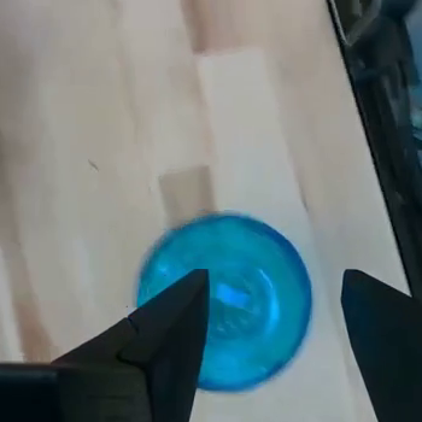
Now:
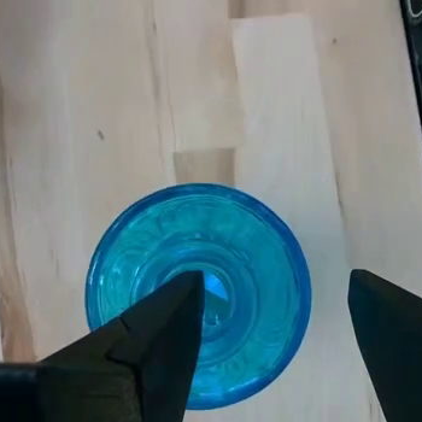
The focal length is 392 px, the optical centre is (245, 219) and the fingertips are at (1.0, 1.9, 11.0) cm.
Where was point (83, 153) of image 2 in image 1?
[79, 183]
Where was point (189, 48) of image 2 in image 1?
[162, 84]
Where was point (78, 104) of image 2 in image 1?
[70, 140]
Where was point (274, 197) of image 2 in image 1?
[249, 204]
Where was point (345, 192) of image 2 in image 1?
[307, 192]
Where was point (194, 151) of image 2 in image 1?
[177, 172]
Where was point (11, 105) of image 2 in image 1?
[8, 145]
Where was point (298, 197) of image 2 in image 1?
[269, 201]
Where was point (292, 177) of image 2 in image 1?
[261, 185]
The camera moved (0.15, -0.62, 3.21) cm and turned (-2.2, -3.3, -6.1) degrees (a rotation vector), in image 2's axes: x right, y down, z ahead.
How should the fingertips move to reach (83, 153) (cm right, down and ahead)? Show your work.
Same point in image 1: (79, 183)
Lens distortion: small
With the camera's turn undone = (79, 183) rotated by (2.2, 3.3, 6.1) degrees = (110, 153)
Disparity in x = 110 − 83 = 27 px
Pixels from centre = 110 − 245 = -135 px
Depth = (focal length × move right − pixels from centre × move ahead) / disparity = (392 × 0.15 − (-135) × 3.21) / 27 = (58.8 − (-433.35)) / 27 = 492.15 / 27 = 18.2 cm
Right of the camera = (x − centre x) × depth / focal length = (83 − 245) × 18.2 / 392 = -7.5 cm
Down from the camera = (y − centre y) × depth / focal length = (153 − 219) × 18.2 / 392 = -3.1 cm
Offset = (right, down, depth) − fingertips = (-7.5, -3.1, 18.2) − (1.0, 1.9, 11.0) = (-8.5, -5.0, 7.2) cm
Between the fingers? no
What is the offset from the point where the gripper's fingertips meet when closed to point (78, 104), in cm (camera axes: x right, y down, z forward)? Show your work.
Same point in image 1: (70, 140)
Lens distortion: small
With the camera's turn undone = (70, 140) rotated by (2.2, 3.3, 6.1) degrees = (105, 109)
Disparity in x = 105 − 78 = 27 px
Pixels from centre = 105 − 245 = -140 px
Depth = (focal length × move right − pixels from centre × move ahead) / disparity = (392 × 0.15 − (-140) × 3.21) / 27 = (58.8 − (-449.4)) / 27 = 508.2 / 27 = 18.8 cm
Right of the camera = (x − centre x) × depth / focal length = (78 − 245) × 18.8 / 392 = -8.0 cm
Down from the camera = (y − centre y) × depth / focal length = (104 − 219) × 18.8 / 392 = -5.5 cm
Offset = (right, down, depth) − fingertips = (-8.0, -5.5, 18.8) − (1.0, 1.9, 11.0) = (-9.0, -7.4, 7.8) cm
Between the fingers? no
